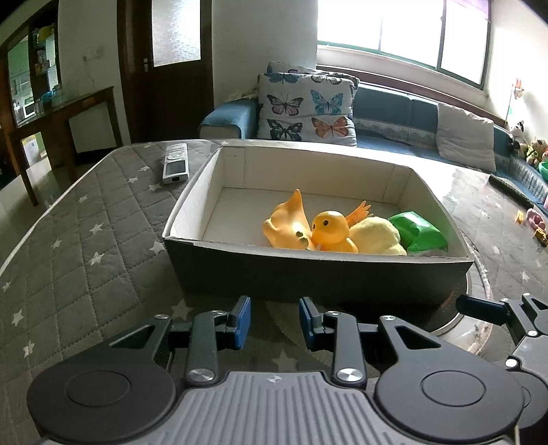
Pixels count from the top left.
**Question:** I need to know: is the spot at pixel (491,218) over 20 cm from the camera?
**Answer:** yep

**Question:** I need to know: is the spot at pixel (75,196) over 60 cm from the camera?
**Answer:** nope

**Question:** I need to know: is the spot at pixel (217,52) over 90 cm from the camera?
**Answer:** yep

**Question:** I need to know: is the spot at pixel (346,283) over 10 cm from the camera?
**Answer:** yep

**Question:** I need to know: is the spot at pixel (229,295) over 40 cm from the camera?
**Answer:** nope

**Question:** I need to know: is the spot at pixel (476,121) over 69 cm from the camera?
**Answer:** yep

